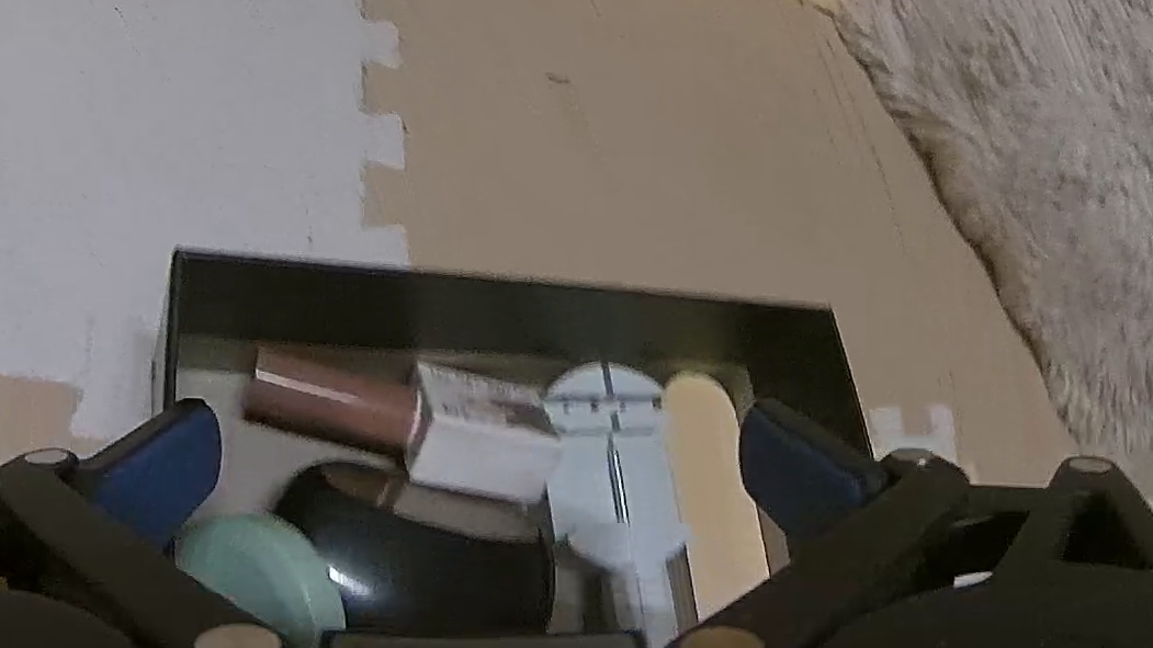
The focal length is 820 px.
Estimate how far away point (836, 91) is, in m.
0.462
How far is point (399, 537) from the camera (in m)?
0.197
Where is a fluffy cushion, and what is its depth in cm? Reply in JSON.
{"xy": [1125, 78], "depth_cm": 35.2}
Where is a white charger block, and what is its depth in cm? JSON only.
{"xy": [484, 440], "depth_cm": 21.7}
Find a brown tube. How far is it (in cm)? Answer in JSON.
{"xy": [295, 395], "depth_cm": 20.8}
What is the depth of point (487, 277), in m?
0.201
